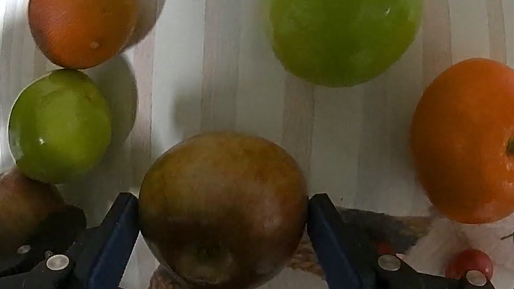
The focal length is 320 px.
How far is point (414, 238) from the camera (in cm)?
12.6
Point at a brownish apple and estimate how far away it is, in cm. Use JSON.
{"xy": [223, 202], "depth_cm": 9.2}
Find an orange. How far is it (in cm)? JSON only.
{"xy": [82, 4], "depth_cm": 12.0}
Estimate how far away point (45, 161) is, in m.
0.130
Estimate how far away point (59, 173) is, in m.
0.136
